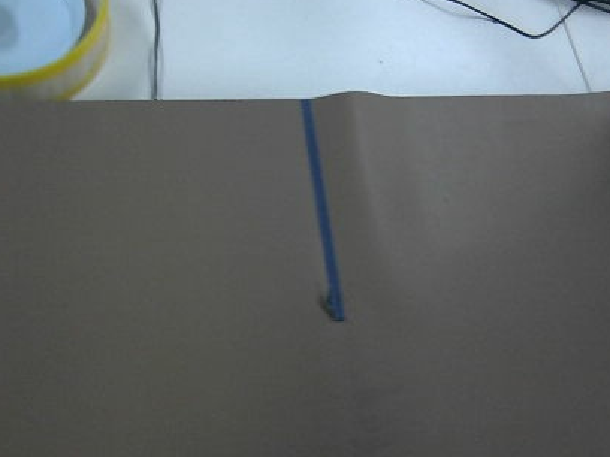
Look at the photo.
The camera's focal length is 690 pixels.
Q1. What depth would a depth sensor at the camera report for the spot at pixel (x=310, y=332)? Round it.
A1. 57 cm

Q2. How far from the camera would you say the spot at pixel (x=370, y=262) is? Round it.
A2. 60 cm

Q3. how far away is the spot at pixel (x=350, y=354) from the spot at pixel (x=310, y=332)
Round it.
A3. 4 cm

